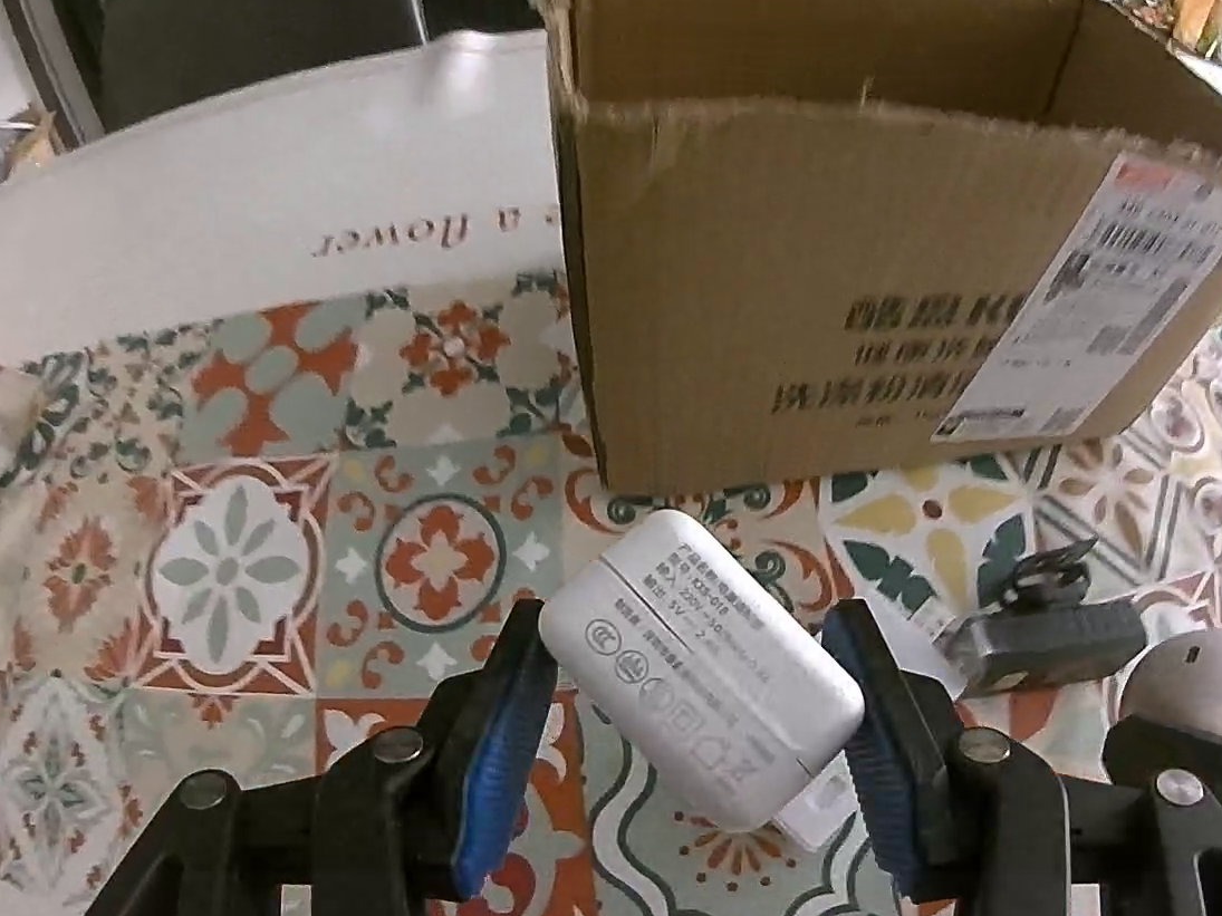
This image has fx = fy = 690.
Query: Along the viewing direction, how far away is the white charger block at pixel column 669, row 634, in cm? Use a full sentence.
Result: The camera is separated from the white charger block at pixel column 669, row 634 by 8.9cm.
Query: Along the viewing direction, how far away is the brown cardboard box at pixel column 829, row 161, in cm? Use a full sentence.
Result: The camera is separated from the brown cardboard box at pixel column 829, row 161 by 12.9cm.
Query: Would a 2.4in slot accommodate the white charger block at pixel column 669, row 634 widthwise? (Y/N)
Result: Y
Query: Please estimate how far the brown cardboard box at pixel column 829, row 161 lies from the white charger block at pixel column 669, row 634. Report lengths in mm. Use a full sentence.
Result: A straight line from the brown cardboard box at pixel column 829, row 161 to the white charger block at pixel column 669, row 634 would be 97mm long.
